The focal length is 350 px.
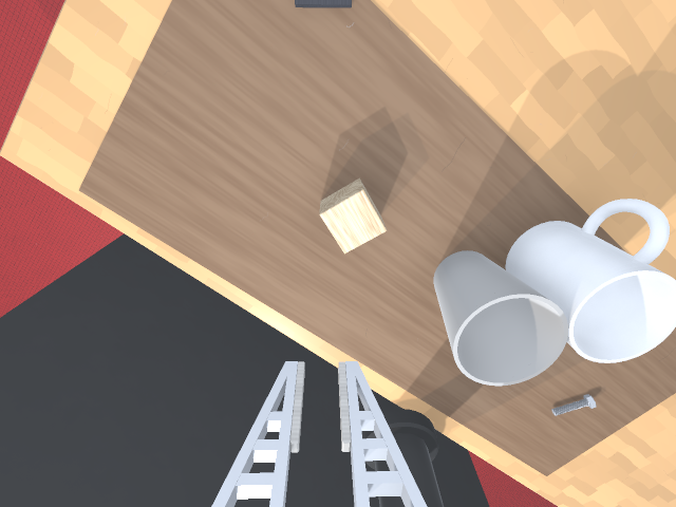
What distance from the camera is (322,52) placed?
25.4 centimetres

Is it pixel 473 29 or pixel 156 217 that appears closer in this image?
pixel 473 29

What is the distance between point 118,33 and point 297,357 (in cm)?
81.4

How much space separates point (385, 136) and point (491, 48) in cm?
9.7

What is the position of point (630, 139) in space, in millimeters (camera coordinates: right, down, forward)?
(238, -93, 286)

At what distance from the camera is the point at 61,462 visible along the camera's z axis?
0.449 m

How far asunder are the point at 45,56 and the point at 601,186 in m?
0.448

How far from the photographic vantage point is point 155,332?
69.2cm

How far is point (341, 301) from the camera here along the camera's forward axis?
0.343m

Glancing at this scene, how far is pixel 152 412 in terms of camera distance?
0.572 m

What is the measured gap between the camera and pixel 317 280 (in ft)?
1.091

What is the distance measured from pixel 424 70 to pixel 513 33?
67 mm

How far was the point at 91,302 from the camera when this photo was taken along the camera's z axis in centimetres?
64.6

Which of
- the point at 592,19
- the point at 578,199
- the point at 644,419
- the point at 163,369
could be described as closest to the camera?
the point at 592,19

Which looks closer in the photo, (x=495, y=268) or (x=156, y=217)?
(x=495, y=268)

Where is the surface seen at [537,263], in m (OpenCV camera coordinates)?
(0.162, 0.008, 0.284)

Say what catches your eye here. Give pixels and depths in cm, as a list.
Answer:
- block (352, 216): 26.6 cm
- bolt (575, 406): 39.7 cm
- mug (593, 265): 24.3 cm
- cup (501, 329): 30.0 cm

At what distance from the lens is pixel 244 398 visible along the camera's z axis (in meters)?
0.718
